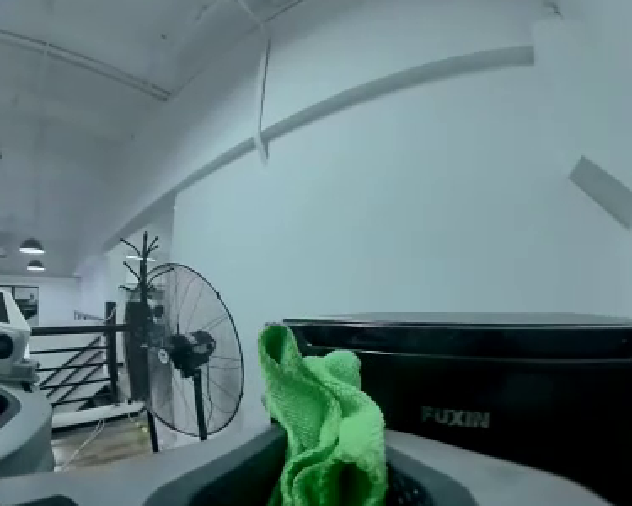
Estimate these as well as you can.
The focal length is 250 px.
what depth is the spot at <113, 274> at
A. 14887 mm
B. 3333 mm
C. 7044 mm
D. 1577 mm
B
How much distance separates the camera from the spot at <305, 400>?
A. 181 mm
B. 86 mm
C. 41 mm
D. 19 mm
B
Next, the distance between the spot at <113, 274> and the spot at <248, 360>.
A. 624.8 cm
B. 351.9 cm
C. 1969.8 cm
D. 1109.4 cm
B
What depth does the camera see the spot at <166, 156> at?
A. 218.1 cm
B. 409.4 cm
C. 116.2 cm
A
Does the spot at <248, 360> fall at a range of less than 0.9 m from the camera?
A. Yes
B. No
B
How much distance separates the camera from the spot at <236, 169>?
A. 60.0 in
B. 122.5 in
A
